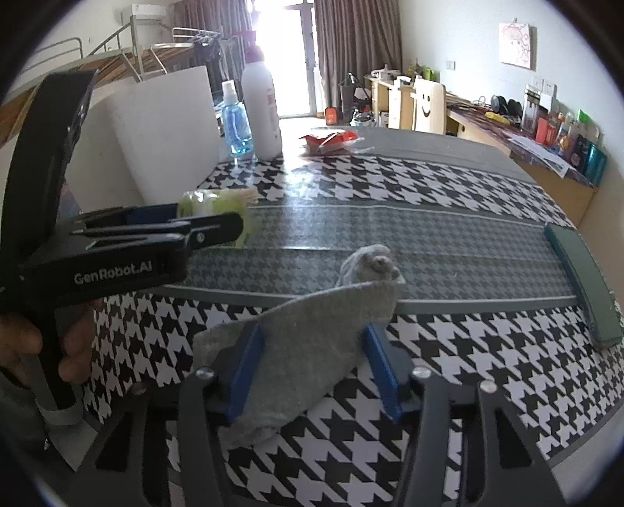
1. How far does the grey terry cloth seen at <307, 339> lie from the point of view of this shot? In meters, please.
About 0.116 m.
2. Would you say point <219, 281> lies more than 0.09 m from where the camera is?
Yes.
3. From where this photo was taken, how far away is the houndstooth tabletop seen at <448, 351>? In meters, please.
About 0.113 m.
4. How much further from the lens than point <465, 122> is point <217, 109>? In meters, please.
About 1.778 m.
